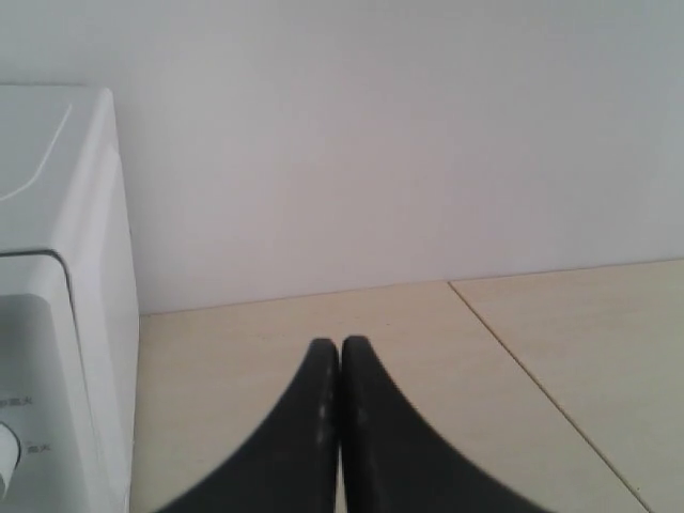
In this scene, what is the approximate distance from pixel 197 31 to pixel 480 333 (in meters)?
0.43

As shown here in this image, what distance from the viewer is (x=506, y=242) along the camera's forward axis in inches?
27.20

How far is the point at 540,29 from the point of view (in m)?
0.55

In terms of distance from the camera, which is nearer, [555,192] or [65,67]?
[65,67]

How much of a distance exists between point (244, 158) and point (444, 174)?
230 mm

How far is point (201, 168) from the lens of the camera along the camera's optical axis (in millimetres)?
519

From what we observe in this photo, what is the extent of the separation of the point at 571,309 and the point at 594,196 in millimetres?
152

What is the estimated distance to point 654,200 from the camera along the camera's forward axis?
0.73m

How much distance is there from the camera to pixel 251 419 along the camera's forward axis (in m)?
0.47

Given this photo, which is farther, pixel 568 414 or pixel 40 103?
pixel 568 414

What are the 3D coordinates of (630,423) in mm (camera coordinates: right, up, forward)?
(271, -177, 497)

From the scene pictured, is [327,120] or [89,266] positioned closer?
[89,266]

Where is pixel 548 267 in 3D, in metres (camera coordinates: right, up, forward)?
(0.290, -0.046, 0.736)

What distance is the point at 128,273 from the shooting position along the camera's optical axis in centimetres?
44.2

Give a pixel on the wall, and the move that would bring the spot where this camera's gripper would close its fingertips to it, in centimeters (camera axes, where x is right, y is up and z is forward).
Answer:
[374, 140], offset (3.7, 13.2, 43.9)

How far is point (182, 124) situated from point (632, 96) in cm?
51.3

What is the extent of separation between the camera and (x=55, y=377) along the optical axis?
20.2 centimetres

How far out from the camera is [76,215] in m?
0.24
